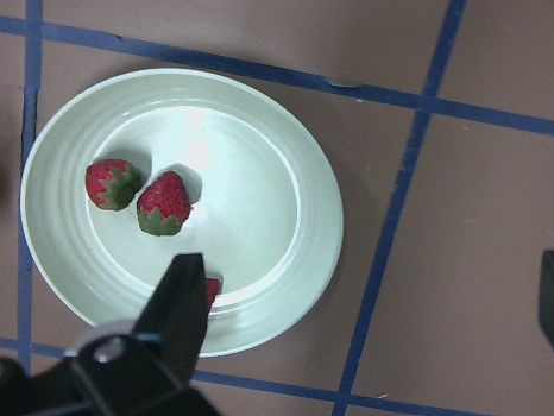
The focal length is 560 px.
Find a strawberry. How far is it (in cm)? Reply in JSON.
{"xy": [112, 180], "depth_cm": 32.7}
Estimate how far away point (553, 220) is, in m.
0.367
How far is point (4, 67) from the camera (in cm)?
33.5
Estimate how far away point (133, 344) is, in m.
0.102
